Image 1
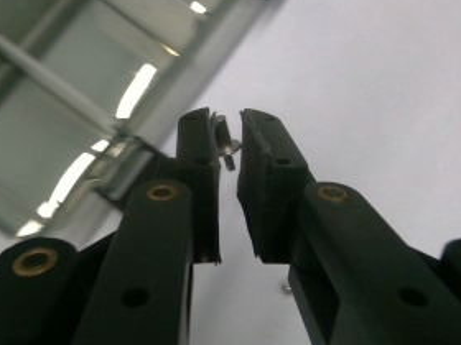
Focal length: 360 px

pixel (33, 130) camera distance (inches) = 5.9
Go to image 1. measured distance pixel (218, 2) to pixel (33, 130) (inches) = 4.1
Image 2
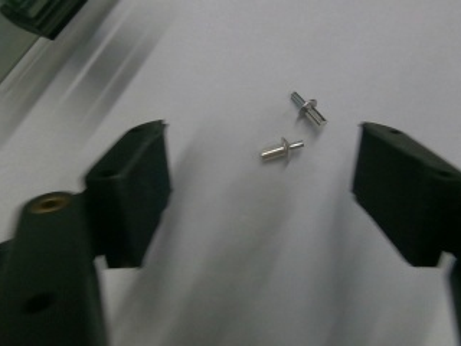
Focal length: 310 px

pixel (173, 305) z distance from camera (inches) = 4.5
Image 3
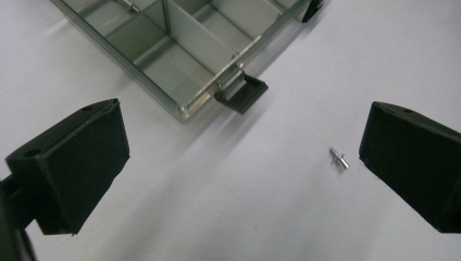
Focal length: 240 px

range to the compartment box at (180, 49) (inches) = 7.5
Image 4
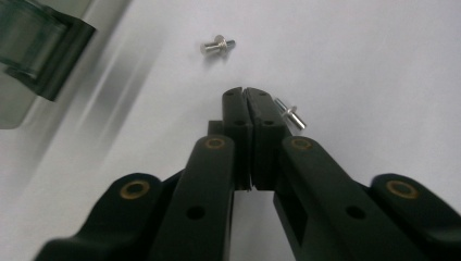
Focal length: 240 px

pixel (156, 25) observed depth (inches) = 4.3
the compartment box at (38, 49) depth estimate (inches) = 3.1
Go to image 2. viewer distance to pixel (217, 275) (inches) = 4.6
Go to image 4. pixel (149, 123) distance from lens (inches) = 4.2
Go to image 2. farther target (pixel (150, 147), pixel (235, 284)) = pixel (235, 284)
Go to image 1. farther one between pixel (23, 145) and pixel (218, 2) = pixel (218, 2)
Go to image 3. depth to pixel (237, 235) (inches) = 6.2
